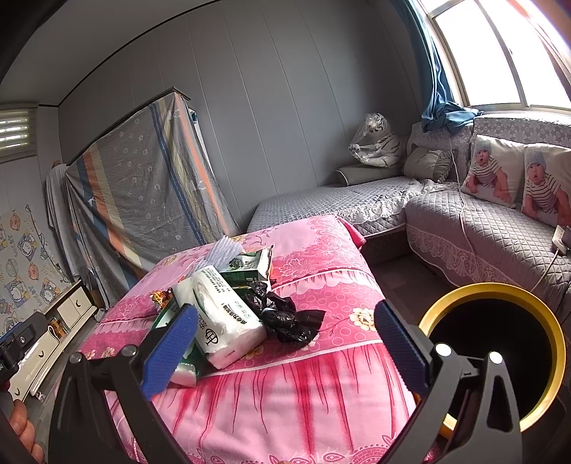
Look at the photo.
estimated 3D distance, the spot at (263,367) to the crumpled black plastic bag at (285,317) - 7.2 cm
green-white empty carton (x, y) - (249,266)
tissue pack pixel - (228,321)
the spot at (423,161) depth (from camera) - 133.7 cm
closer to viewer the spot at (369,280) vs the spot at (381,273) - The spot at (369,280)
